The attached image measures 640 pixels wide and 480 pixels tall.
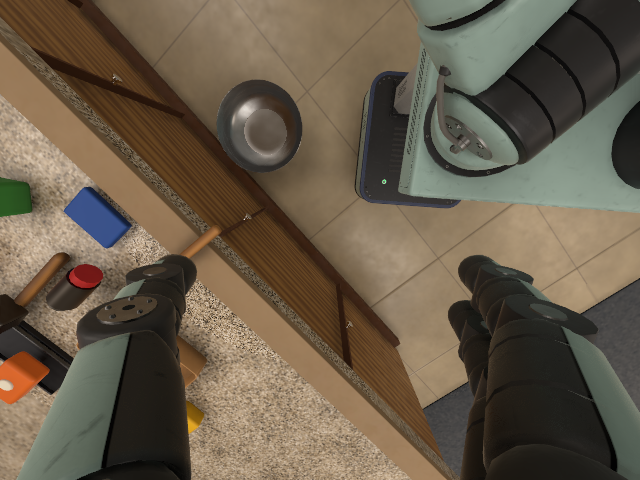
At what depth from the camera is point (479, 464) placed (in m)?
0.065

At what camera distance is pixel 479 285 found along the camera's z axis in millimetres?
120

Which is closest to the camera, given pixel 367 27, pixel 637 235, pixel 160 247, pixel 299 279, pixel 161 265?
pixel 161 265

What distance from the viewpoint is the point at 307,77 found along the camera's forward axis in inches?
48.67

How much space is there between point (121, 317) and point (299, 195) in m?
1.344

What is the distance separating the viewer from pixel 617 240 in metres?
1.430

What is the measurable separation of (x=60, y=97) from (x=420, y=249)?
4.971 ft

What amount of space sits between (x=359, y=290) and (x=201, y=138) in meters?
1.247

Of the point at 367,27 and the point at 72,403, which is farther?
the point at 367,27

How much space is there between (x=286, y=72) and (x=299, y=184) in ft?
1.829

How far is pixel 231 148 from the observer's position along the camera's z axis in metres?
1.261

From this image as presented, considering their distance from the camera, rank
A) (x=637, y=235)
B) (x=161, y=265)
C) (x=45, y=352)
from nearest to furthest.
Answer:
(x=161, y=265), (x=45, y=352), (x=637, y=235)

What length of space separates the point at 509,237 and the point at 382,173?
946 millimetres

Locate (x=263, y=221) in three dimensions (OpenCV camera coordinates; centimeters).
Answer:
(-28.2, -9.2, 121.2)

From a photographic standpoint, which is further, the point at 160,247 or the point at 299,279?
the point at 299,279

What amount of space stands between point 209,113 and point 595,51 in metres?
1.463

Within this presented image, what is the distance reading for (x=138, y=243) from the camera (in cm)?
48.3

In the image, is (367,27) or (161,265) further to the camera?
(367,27)

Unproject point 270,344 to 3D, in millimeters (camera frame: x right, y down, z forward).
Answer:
(-108, 228, 528)

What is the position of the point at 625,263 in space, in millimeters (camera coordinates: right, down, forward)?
(1846, 142, 1466)

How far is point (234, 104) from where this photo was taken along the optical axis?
47.95 inches

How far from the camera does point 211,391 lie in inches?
22.73

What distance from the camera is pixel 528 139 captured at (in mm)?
208
